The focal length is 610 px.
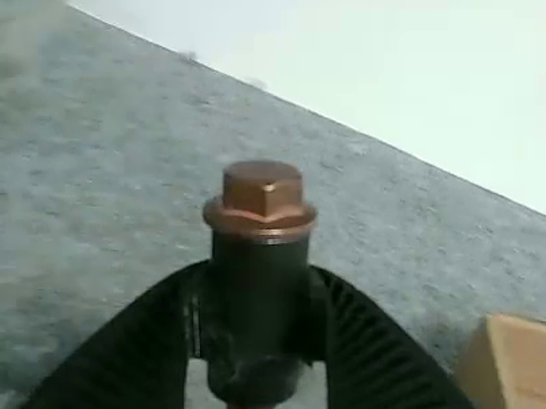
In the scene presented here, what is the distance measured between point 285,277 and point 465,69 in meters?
0.354

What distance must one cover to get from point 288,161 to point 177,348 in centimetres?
31.1

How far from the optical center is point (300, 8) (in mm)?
447

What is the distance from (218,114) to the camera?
43.7 cm

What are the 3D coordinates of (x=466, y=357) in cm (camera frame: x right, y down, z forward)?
(8.8, 6.9, 28.1)

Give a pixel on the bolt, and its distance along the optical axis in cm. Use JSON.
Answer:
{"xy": [260, 199], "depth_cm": 11.1}

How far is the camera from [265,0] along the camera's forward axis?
45.4cm

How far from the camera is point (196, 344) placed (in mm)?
118

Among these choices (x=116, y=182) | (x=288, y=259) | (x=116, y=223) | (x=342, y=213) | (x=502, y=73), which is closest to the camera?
(x=288, y=259)

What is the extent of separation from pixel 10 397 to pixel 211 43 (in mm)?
333

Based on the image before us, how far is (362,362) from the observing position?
0.100 meters

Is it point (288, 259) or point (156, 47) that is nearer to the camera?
point (288, 259)

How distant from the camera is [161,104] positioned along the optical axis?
425 mm

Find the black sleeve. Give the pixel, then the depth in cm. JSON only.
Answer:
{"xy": [257, 324], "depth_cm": 11.4}

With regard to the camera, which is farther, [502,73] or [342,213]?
[502,73]

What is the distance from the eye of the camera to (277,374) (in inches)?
4.65

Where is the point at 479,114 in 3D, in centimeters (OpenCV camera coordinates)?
(15.0, -6.6, 43.5)

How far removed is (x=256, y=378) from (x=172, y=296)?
0.022 meters

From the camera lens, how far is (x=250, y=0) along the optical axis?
1.505 feet
